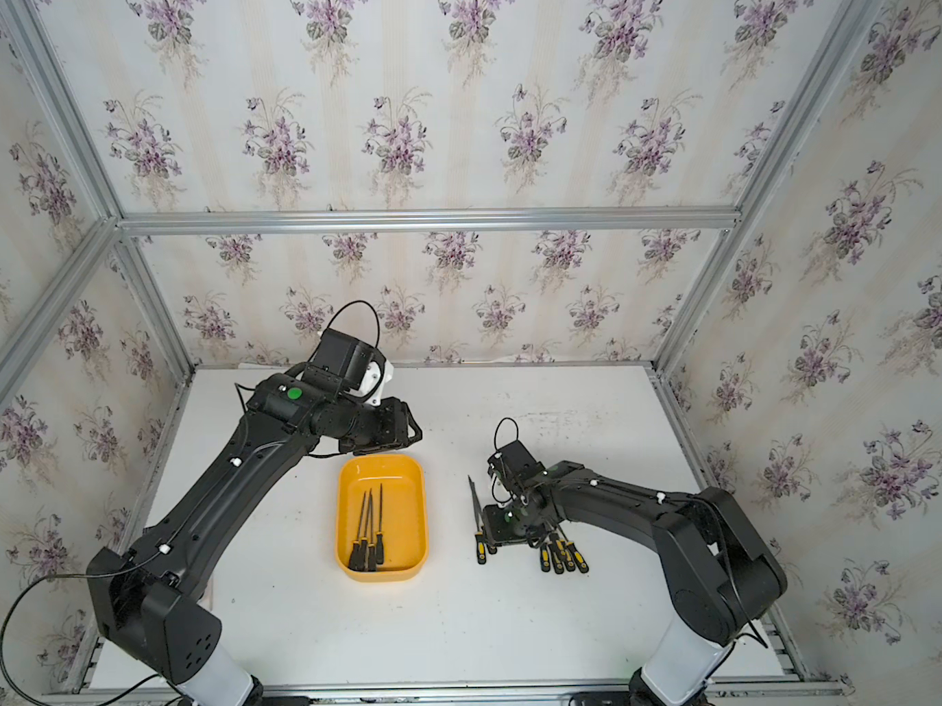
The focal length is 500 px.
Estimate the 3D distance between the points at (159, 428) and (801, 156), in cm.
136.7
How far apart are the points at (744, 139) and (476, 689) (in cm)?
104.1
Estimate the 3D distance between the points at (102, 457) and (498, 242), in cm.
88.7
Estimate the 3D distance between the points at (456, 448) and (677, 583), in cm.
61.3
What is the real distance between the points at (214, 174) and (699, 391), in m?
1.122
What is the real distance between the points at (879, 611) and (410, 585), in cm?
69.8
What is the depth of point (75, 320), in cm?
87.8
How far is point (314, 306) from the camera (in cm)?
114.3
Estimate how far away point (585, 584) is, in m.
0.895
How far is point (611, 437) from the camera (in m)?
1.105
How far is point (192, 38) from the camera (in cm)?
76.3
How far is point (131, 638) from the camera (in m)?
0.450
